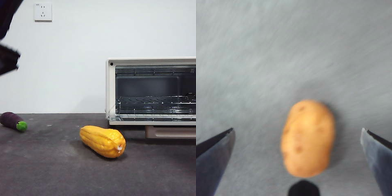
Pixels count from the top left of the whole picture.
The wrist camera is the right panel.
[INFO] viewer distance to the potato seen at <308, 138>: 20.1 cm
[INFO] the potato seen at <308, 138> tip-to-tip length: 9.1 cm
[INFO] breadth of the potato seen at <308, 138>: 6.1 cm
